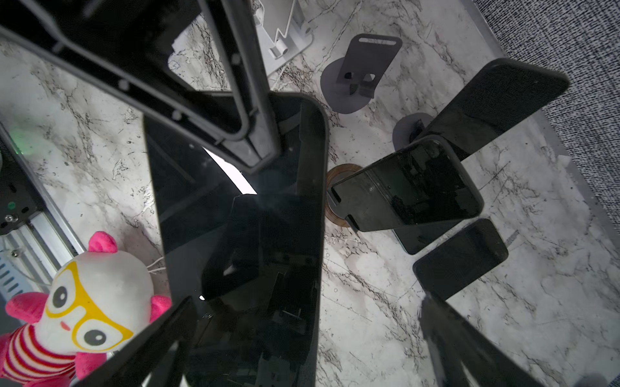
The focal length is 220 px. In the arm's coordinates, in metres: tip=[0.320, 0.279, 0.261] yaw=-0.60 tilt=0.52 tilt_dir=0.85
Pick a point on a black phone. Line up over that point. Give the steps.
Black phone: pixel (461, 260)
Where the gripper would land: (298, 307)
Error right in the image ≈ 0.277 m
Error up in the image ≈ -0.050 m (as if seen from straight overhead; perspective puts the point's pixel above the landing spot)
Image right, in the arm's axes = (cos(yaw), sin(yaw)) = (cos(-0.60), sin(-0.60)) = (0.825, -0.565)
Image up, in the arm's axes = (-sin(yaw), cos(yaw)) = (0.565, 0.825)
Move = error right × image right + error up × image up = 0.277 × (0.825, -0.565) + (-0.050) × (0.565, 0.825) = (0.200, -0.198) m
New position = tip + move = (0.320, 0.279) + (0.200, -0.198) = (0.520, 0.081) m
Distance to move = √(0.200² + (-0.198)²) = 0.281 m
Already lined up (within 0.02 m)? 0.281 ≥ 0.02, so no
